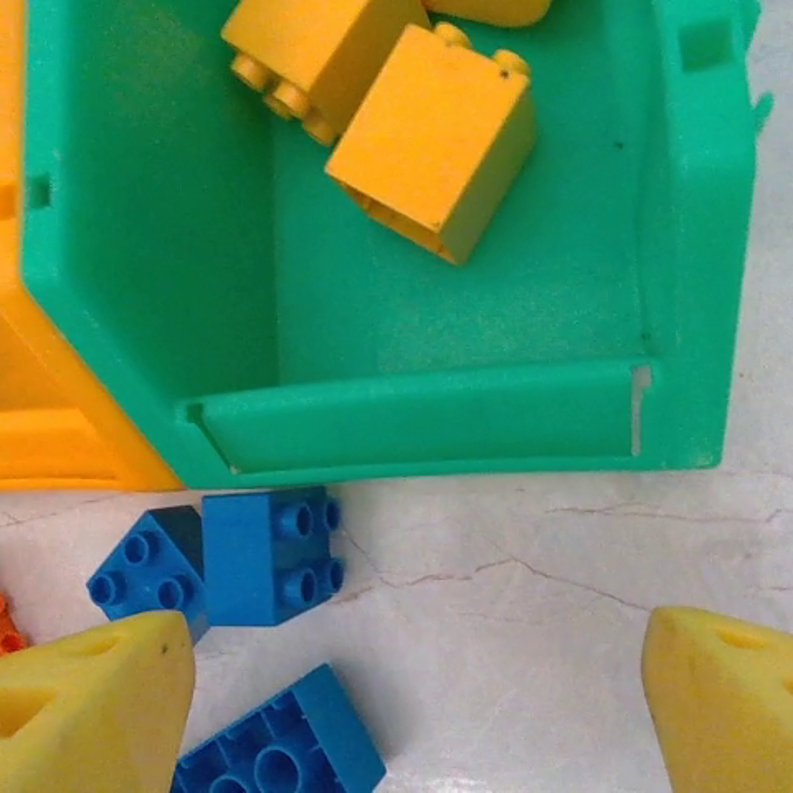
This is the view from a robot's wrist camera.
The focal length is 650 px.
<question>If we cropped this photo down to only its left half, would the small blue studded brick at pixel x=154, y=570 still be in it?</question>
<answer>Yes.</answer>
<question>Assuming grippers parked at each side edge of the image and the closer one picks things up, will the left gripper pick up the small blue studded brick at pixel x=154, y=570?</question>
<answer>Yes.</answer>
